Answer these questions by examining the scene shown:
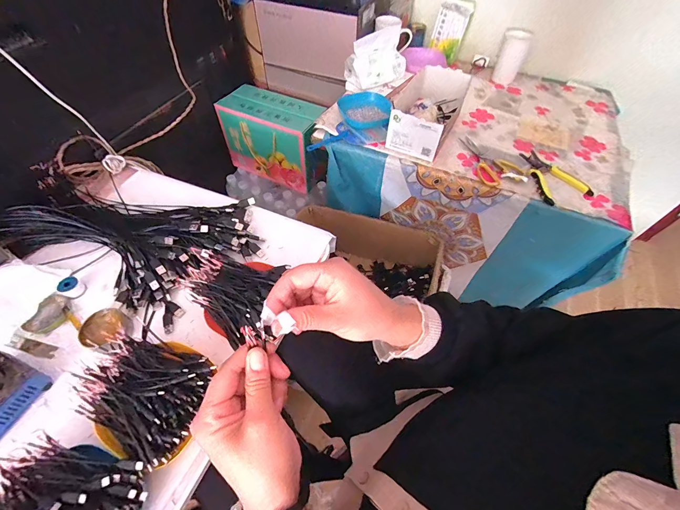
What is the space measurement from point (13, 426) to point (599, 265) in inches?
41.26

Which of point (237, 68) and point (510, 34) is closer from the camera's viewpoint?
point (510, 34)

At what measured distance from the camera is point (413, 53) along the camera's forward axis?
37.51 inches

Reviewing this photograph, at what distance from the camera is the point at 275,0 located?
822 mm

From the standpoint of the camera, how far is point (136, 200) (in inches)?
25.71

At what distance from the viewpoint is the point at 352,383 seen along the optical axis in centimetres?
48.8

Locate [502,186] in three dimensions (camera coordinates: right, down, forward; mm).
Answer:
(354, -149, 662)

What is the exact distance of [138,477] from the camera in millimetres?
343

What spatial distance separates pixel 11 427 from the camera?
393mm

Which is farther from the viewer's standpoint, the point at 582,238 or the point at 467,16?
the point at 467,16

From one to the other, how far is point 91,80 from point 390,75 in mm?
708

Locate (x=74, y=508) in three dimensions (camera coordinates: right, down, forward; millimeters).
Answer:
(-269, 256, 307)

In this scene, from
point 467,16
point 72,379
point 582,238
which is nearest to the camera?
point 72,379

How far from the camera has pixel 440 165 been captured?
0.695m

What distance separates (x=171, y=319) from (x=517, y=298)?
2.729 ft

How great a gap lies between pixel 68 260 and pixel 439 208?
778mm

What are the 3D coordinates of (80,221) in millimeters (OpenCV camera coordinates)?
(-480, -63, 562)

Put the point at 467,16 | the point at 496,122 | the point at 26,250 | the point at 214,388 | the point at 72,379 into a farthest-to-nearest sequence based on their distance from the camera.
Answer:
the point at 467,16
the point at 496,122
the point at 26,250
the point at 72,379
the point at 214,388

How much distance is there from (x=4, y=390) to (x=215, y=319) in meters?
0.265

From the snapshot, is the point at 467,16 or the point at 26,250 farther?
the point at 467,16

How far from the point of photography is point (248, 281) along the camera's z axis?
1.500 feet

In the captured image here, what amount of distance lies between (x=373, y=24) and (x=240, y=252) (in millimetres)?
799

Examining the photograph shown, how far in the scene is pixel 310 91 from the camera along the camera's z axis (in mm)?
964
